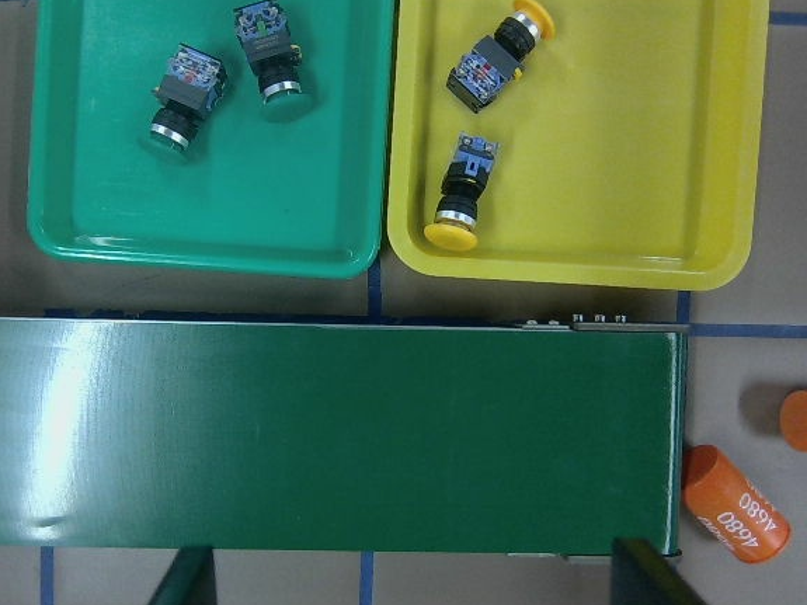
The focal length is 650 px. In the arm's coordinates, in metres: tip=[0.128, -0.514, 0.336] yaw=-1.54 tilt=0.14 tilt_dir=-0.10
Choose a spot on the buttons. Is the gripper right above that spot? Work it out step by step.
Buttons: pixel (465, 194)
Where the gripper would land: (374, 420)
Gap right in the image ≈ 0.069 m
Gap up in the image ≈ 0.153 m
Image right, in the arm's axes = (cos(yaw), sin(yaw)) = (cos(-1.54), sin(-1.54)) = (0.031, -1.000)
Image up, in the arm's axes = (-sin(yaw), cos(yaw)) = (1.000, 0.031)
Move = gap right · image right + gap up · image up = 0.069 · (0.031, -1.000) + 0.153 · (1.000, 0.031) = (0.155, -0.064) m
New position = tip + move = (0.128, -0.514) + (0.155, -0.064) = (0.283, -0.578) m
Distance to move = √(0.155² + (-0.064)²) = 0.168 m
Lined up (within 0.02 m)? 0.168 ≥ 0.02, so no
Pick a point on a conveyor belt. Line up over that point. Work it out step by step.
Conveyor belt: pixel (62, 404)
Where the gripper would land: (374, 420)
Gap right in the image ≈ -0.205 m
Gap up in the image ≈ 0.016 m
Image right, in the arm's axes = (cos(yaw), sin(yaw)) = (cos(-1.54), sin(-1.54)) = (0.031, -1.000)
Image up, in the arm's axes = (-sin(yaw), cos(yaw)) = (1.000, 0.031)
Move = gap right · image right + gap up · image up = -0.205 · (0.031, -1.000) + 0.016 · (1.000, 0.031) = (0.010, 0.205) m
New position = tip + move = (0.128, -0.514) + (0.010, 0.205) = (0.138, -0.309) m
Distance to move = √(0.010² + 0.205²) = 0.205 m
Already lined up (within 0.02 m)? 0.205 ≥ 0.02, so no
